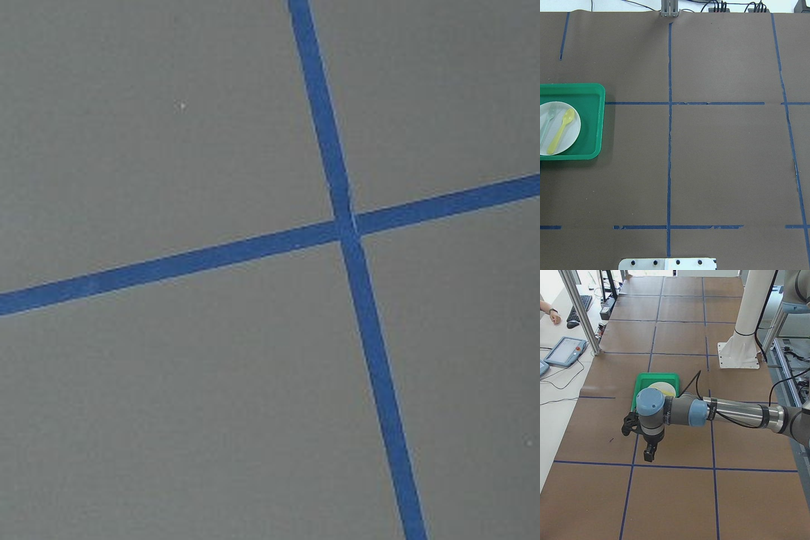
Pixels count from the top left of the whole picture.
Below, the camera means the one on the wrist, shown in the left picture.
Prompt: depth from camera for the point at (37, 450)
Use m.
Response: I'd estimate 0.420 meters.

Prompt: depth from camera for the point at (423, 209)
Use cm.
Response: It's 40.8 centimeters away.

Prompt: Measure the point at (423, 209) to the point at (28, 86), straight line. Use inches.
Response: I'd say 8.1 inches.

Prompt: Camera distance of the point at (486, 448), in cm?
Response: I'd estimate 39.3 centimeters.

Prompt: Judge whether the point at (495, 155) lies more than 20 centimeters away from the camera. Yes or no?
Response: Yes.

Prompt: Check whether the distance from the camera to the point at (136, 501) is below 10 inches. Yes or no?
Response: No.

